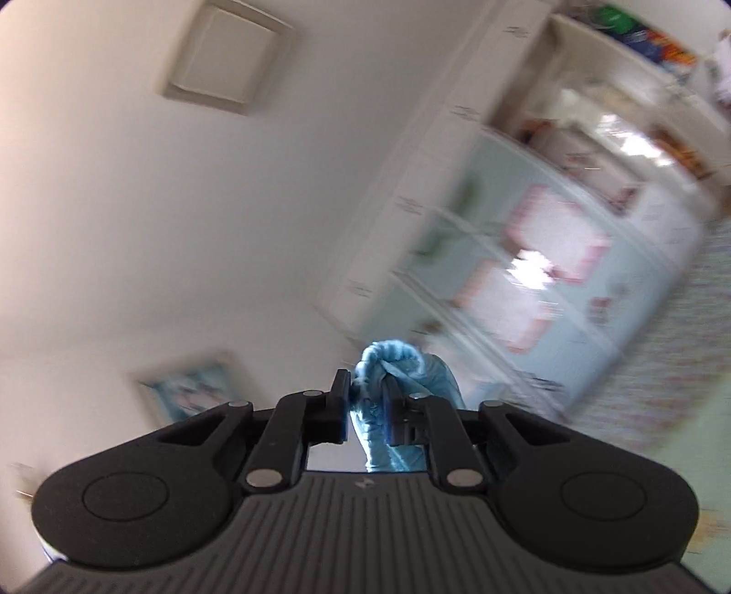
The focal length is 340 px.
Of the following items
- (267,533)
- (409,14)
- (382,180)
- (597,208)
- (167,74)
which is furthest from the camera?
(382,180)

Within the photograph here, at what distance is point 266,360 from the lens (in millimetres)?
2510

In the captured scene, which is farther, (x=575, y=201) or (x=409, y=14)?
(x=575, y=201)

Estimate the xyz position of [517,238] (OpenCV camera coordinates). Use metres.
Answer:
(1.120, -0.454, 2.357)

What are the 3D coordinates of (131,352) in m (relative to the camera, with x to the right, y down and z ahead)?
(-1.556, 0.353, 1.845)

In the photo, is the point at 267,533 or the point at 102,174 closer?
the point at 267,533

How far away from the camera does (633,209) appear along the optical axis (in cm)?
180.1

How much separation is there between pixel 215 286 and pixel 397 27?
7.032ft

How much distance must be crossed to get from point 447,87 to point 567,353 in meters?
2.33

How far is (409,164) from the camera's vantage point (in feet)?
8.93

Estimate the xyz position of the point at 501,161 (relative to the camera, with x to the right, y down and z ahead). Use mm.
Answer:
(1024, -1047, 2314)

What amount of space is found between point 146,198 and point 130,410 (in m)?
1.20

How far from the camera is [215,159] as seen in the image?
5.125 feet

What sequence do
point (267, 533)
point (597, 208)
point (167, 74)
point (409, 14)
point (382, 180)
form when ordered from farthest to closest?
point (382, 180)
point (597, 208)
point (409, 14)
point (167, 74)
point (267, 533)

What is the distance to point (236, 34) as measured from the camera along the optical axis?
1090mm

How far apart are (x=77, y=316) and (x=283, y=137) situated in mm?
1618

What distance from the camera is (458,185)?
8.344 ft

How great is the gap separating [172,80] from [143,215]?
2.321 ft

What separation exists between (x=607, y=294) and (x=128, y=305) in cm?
320.7

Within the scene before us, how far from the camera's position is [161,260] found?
1.73 metres

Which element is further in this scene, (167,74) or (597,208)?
(597,208)

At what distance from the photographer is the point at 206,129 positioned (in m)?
1.40

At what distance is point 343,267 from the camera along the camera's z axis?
3254 mm
